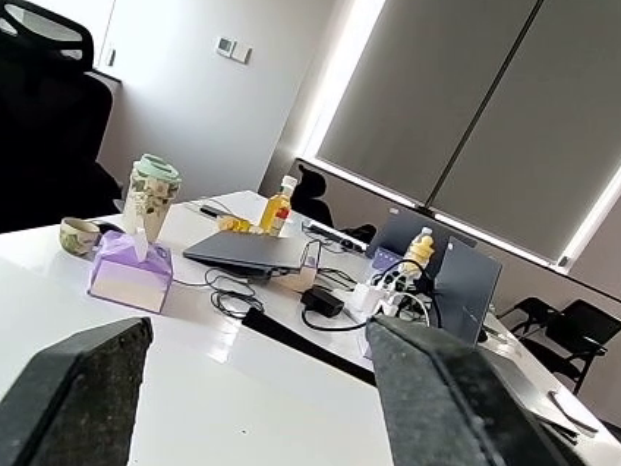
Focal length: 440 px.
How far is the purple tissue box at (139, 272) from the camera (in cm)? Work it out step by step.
Physical size ≈ 10.1 cm
Edge pixels: (94, 261), (171, 281)
Size in the image = √((171 − 94)² + (281 − 261)²) = 80 px
Depth = focal length × physical size / size in the image = 440 × 10.1 / 80 = 55.5 cm
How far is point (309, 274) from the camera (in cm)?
93.6
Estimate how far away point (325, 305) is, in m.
0.878
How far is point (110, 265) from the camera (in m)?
0.567
